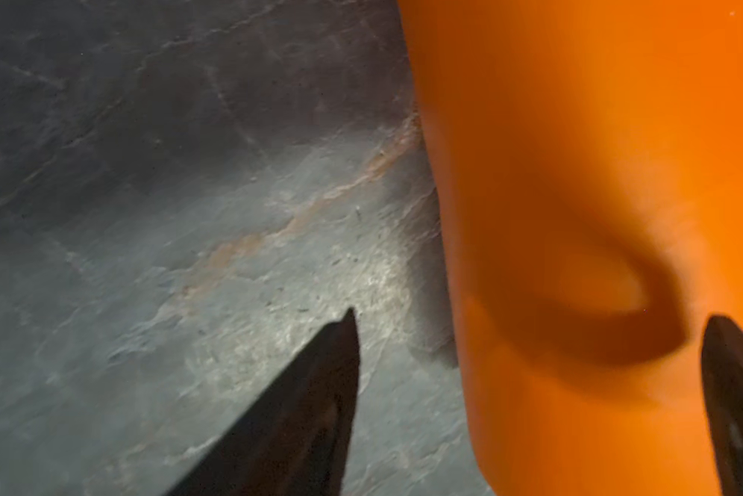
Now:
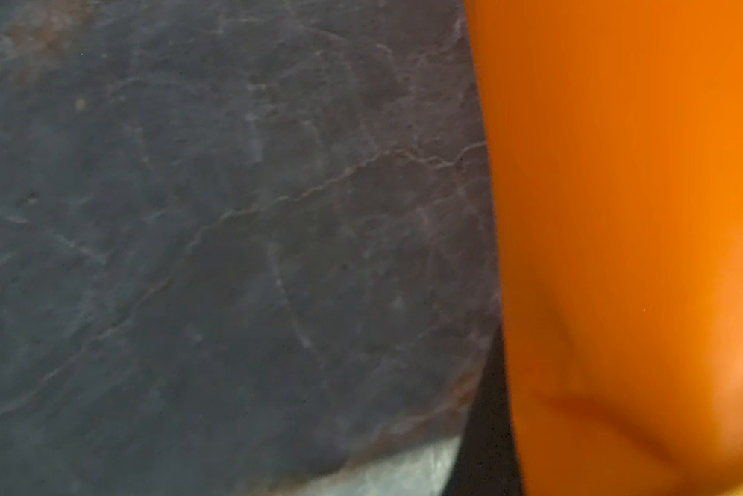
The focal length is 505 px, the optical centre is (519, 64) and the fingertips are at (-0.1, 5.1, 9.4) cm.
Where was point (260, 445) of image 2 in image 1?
[221, 215]
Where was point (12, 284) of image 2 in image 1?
out of view
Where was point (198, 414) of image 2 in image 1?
[166, 197]
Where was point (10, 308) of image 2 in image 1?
out of view
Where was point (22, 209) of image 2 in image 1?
out of view
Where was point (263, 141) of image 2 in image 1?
out of view
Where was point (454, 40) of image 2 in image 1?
out of view
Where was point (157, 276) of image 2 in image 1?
[111, 96]
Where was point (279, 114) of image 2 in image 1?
out of view
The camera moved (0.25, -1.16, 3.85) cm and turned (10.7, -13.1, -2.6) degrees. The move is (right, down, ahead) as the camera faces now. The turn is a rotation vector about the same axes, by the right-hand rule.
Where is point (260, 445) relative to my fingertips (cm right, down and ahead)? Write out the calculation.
In image 1: (221, 215)
Lens distortion: small
Corrected for the turn = (221, 215) rotated by (-10.7, 13.1, 2.6) degrees = (338, 292)
Disparity in y = 292 - 445 = -153 px
Pixels from centre = 292 - 64 = 228 px
Depth = (focal length * move down - pixels from centre * move ahead) / disparity = (505 * (-1.16) - 228 * 3.85) / (-153) = (-585.8 - 877.8) / (-153) = -1463.6 / (-153) = 9.6 cm
Right of the camera: about -4.9 cm
Down from the camera: about 6.7 cm
From the fingertips = (right, down, depth) - fingertips = (-4.9, 6.7, 9.6) - (-0.1, 5.1, 9.4) = (-4.8, 1.6, 0.2) cm
If I closed now, would that point be between the fingertips? maybe
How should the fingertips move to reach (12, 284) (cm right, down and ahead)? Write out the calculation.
In image 1: out of view, so can't triangulate
Estimated depth: about 9.6 cm
Right of the camera: about -9.7 cm
Down from the camera: about 3.9 cm
From the fingertips = (right, down, depth) - fingertips = (-9.7, 3.9, 9.6) - (-0.1, 5.1, 9.4) = (-9.6, -1.2, 0.2) cm
If I closed now, would that point be between the fingertips? no
